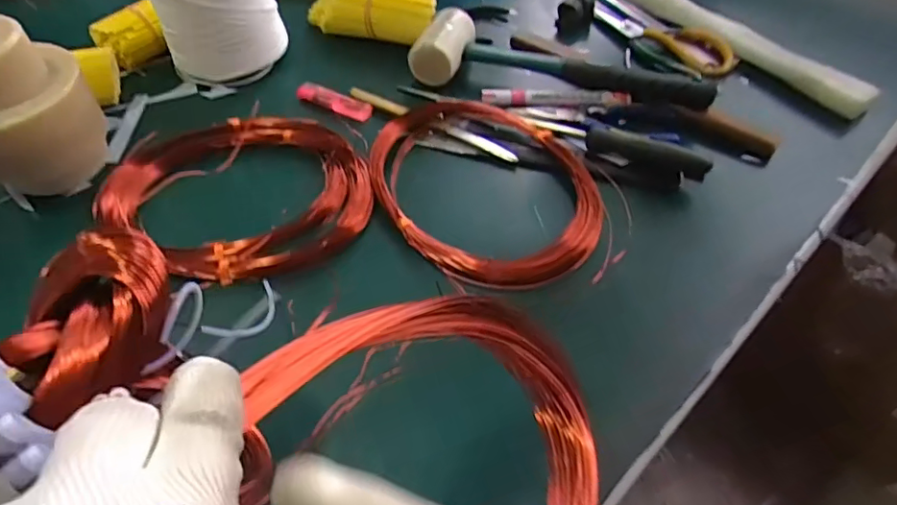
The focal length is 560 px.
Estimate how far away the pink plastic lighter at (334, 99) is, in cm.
55.0
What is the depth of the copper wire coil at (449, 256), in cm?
47.0
